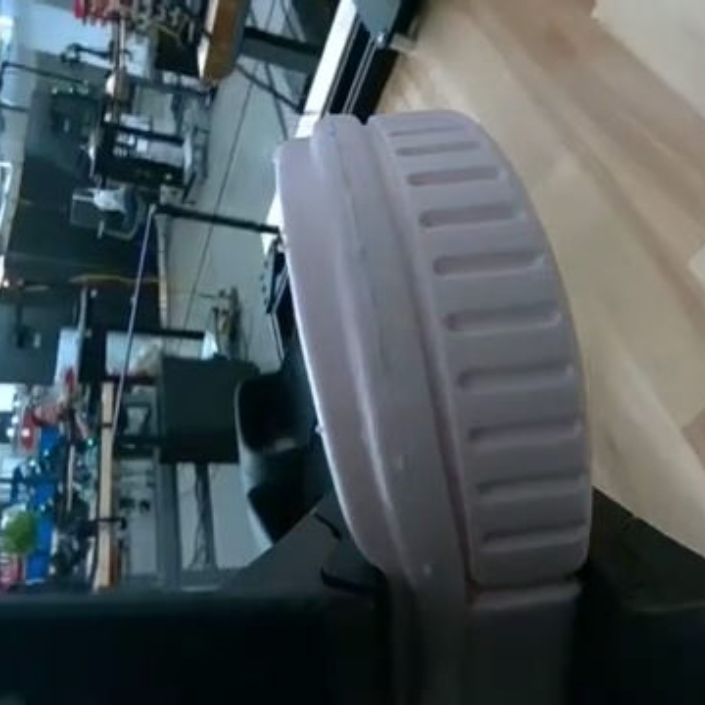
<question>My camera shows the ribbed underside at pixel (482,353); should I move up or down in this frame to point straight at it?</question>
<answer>up</answer>
